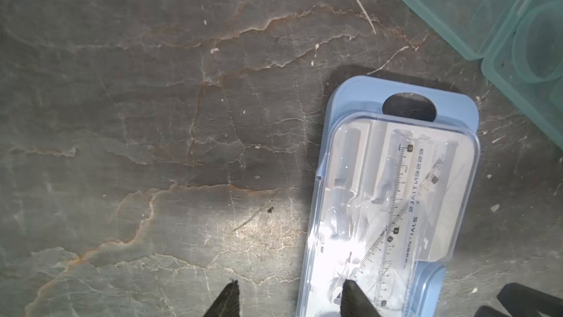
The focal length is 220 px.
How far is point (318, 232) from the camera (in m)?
0.146
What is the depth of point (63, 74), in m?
0.123
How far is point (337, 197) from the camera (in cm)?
13.8
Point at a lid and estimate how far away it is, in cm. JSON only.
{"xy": [393, 184], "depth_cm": 13.9}
